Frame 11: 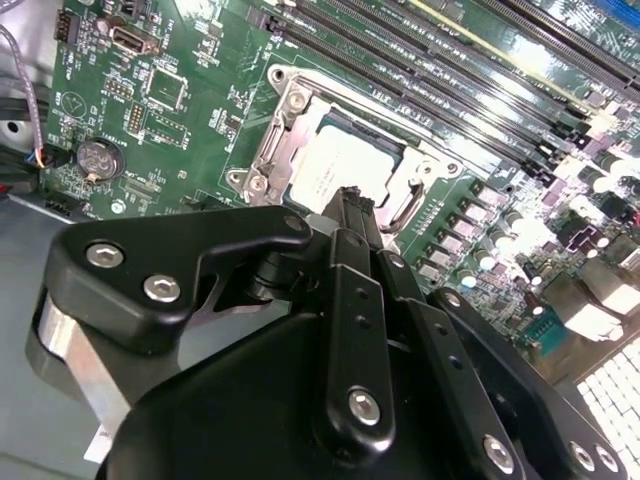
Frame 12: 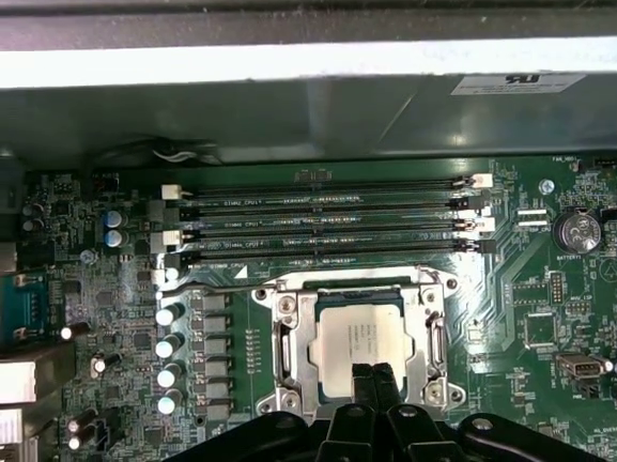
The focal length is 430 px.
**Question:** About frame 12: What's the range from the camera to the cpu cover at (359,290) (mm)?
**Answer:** 206 millimetres

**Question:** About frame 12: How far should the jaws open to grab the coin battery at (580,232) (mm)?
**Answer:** 23 millimetres

